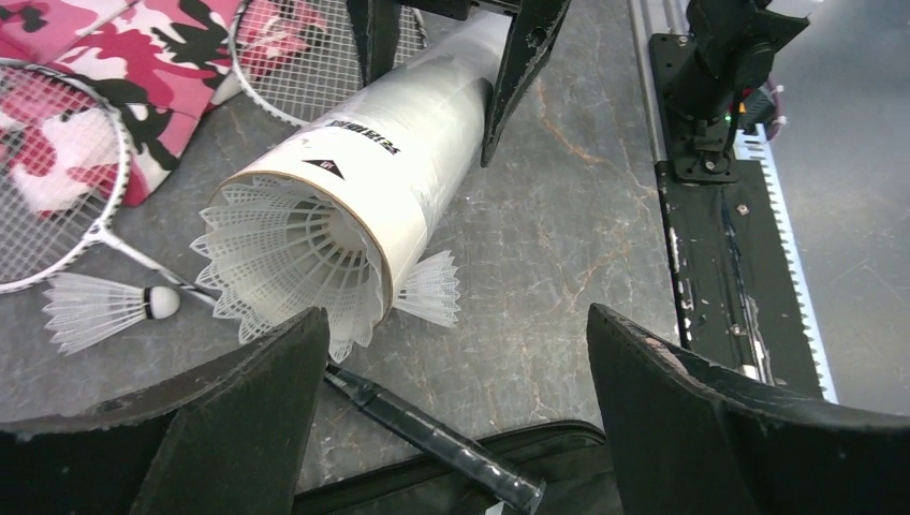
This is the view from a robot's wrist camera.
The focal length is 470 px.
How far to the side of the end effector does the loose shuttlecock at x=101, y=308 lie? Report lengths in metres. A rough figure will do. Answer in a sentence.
Taken left-right from the claw, the loose shuttlecock at x=101, y=308 is located 0.27m left.
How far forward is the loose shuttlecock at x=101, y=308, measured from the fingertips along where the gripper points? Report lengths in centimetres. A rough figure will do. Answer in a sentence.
In the gripper's forward direction, the gap from the tips to the loose shuttlecock at x=101, y=308 measures 11cm.
